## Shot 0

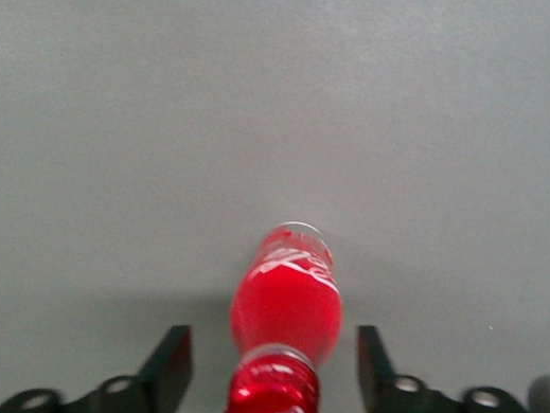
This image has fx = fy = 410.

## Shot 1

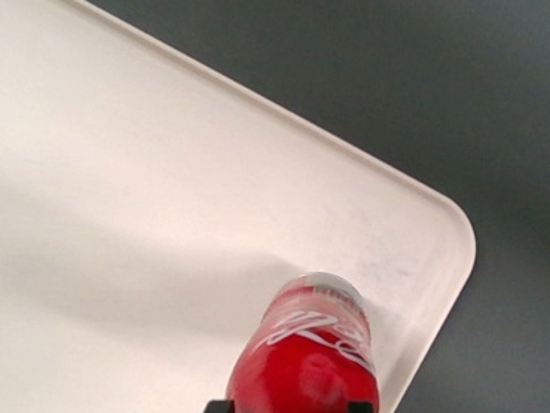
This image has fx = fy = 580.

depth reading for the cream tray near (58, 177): 35.3 cm.
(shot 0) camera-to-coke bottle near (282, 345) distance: 12.1 cm.
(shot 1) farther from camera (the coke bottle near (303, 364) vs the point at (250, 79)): The point at (250, 79).
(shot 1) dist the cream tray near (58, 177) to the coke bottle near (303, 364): 24.6 cm.
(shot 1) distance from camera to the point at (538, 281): 34.4 cm.
